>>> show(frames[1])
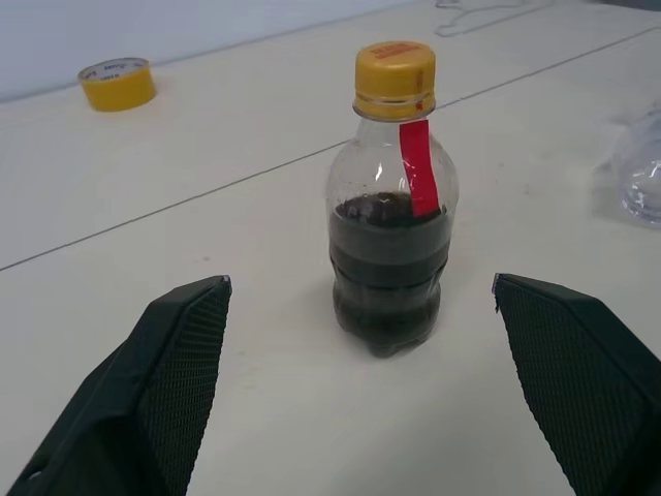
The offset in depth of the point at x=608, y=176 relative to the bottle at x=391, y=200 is 161 mm.
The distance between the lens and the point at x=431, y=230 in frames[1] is 166 mm.
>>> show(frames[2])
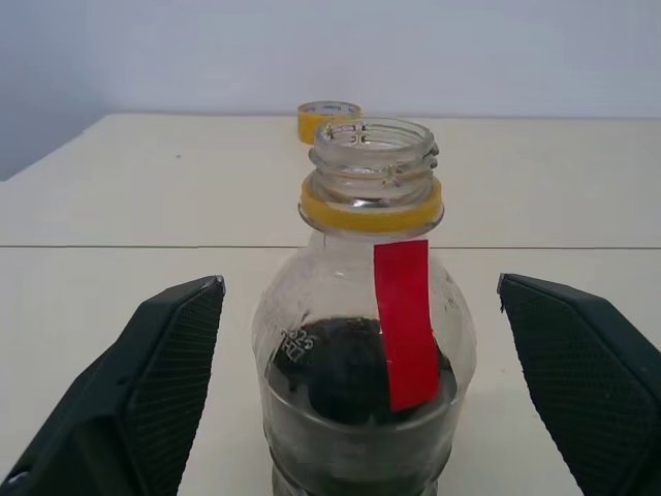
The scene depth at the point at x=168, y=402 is 69 mm.
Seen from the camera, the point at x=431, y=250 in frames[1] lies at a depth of 172 mm.
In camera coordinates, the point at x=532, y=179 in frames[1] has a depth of 324 mm.
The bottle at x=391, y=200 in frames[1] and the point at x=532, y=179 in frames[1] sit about 218 mm from each other.
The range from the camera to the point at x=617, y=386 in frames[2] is 64 mm.
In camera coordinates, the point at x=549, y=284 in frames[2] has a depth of 87 mm.
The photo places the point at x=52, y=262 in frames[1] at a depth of 293 mm.
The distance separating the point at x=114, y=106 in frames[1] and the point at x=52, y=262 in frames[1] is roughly 268 mm.
